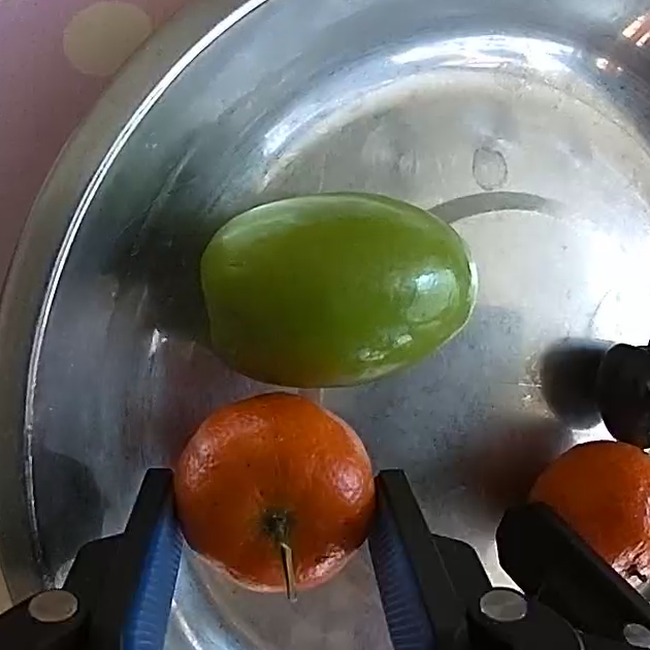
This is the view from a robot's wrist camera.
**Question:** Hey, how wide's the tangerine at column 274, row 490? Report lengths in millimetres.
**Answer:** 37 millimetres

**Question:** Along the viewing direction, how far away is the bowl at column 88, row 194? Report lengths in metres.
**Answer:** 0.099 metres

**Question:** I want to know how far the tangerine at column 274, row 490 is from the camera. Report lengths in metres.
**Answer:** 0.104 metres

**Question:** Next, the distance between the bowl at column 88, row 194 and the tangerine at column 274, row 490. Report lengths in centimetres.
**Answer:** 5.8 centimetres

